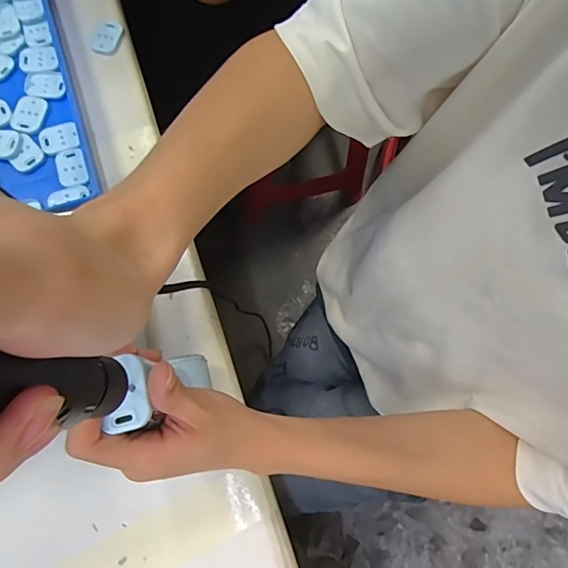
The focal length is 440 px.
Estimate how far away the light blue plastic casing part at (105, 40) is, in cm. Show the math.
Opposite edges: (114, 22), (100, 54)
Physical size ≈ 3.7 cm
Apparent size = √((114 - 100)² + (54 - 22)²) = 35 px
Depth = focal length × physical size / apparent size = 440 × 3.7 / 35 = 46.5 cm
